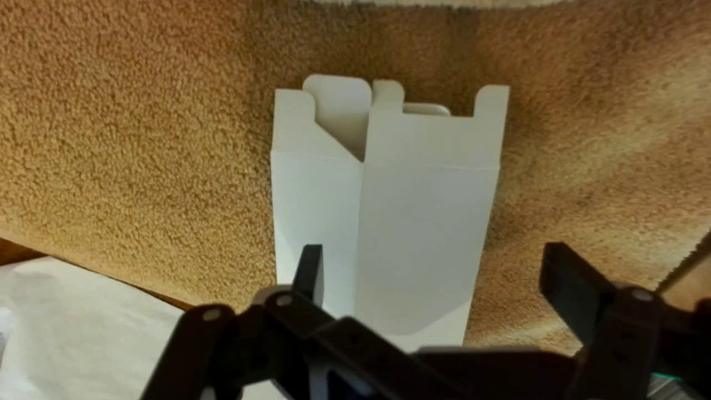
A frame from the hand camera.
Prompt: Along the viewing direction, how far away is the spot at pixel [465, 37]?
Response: About 0.159 m

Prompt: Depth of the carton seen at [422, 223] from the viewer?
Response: About 0.166 m

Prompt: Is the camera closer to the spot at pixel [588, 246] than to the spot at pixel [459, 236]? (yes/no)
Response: No

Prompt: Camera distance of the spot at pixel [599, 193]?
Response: About 0.187 m

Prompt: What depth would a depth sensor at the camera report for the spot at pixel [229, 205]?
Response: About 0.185 m

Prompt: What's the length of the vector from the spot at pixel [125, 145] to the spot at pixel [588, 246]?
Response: About 0.217 m

